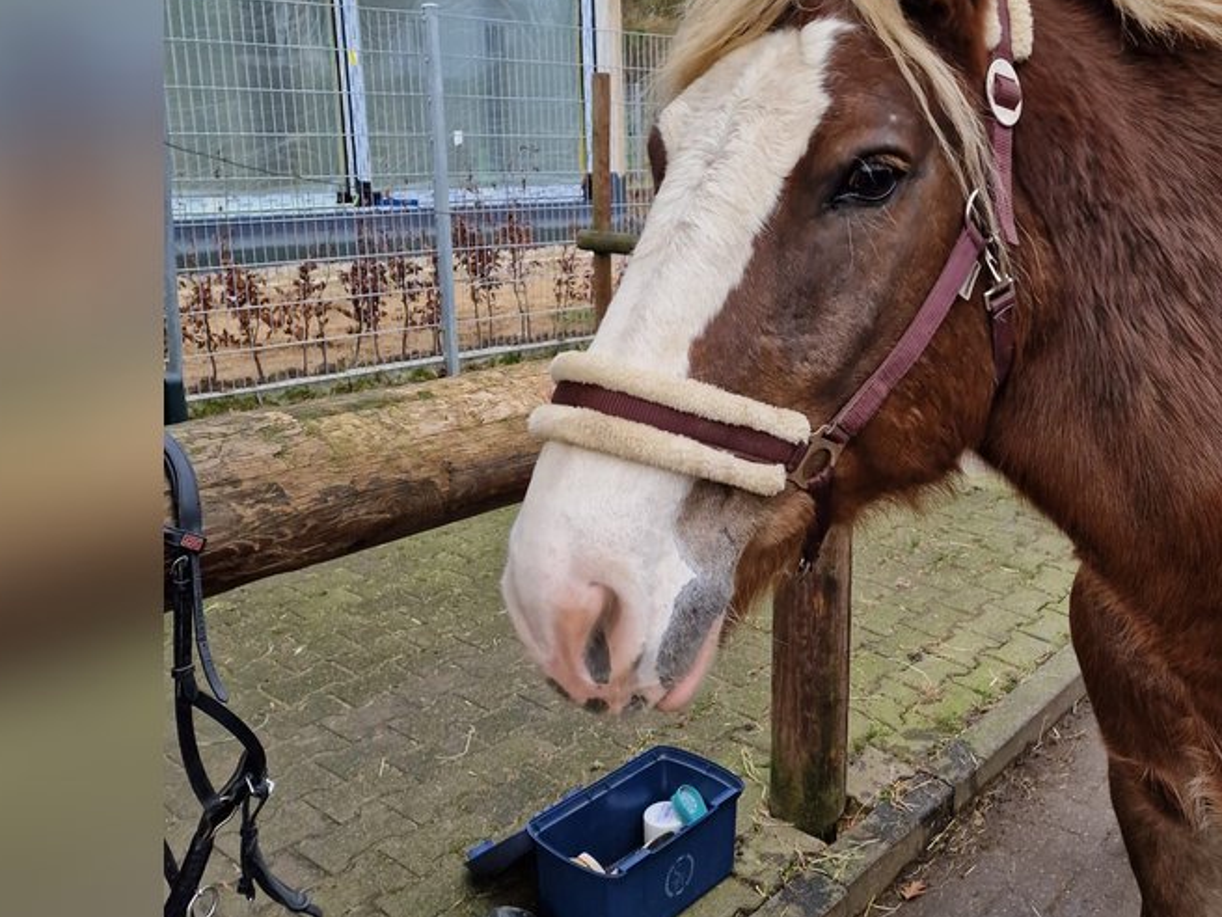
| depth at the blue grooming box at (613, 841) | 8ft |
